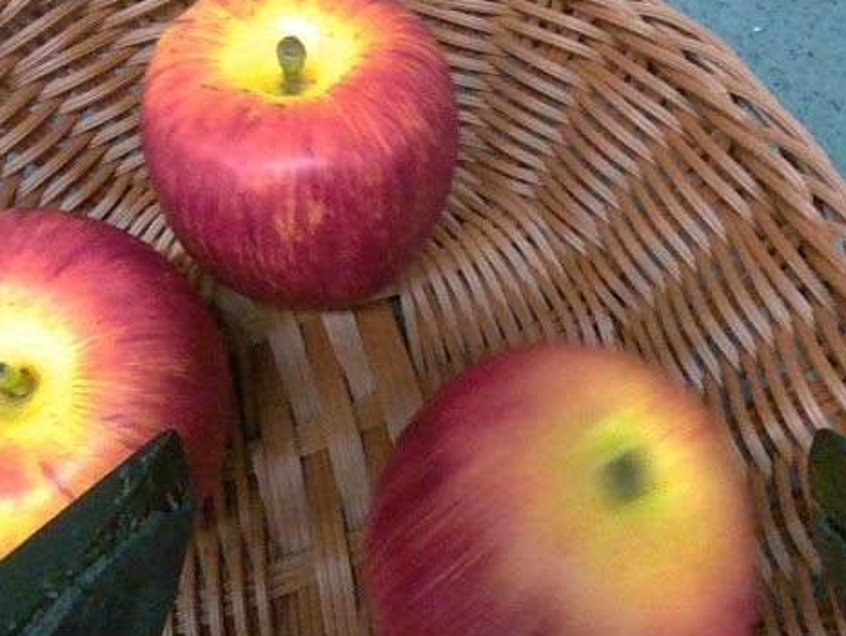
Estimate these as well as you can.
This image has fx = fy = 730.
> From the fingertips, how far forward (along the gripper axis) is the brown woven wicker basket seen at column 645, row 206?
4.0 in
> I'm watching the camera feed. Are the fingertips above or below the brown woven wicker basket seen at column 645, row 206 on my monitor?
below
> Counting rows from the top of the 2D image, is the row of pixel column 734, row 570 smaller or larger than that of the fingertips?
larger
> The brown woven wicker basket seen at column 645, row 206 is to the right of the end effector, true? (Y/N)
Y
